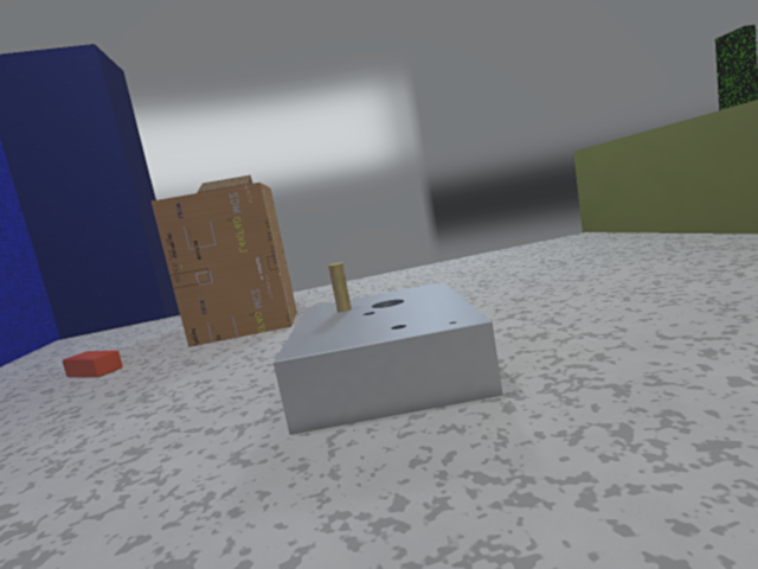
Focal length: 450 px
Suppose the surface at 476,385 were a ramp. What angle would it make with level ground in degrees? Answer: approximately 90°
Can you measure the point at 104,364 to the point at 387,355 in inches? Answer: approximately 15.5 inches
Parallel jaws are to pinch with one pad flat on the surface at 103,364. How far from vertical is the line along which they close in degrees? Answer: approximately 90°
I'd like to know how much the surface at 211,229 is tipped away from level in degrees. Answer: approximately 90°
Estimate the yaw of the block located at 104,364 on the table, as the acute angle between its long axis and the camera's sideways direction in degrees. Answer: approximately 25°
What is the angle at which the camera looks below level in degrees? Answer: approximately 9°
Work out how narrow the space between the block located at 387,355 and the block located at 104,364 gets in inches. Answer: approximately 10.0 inches
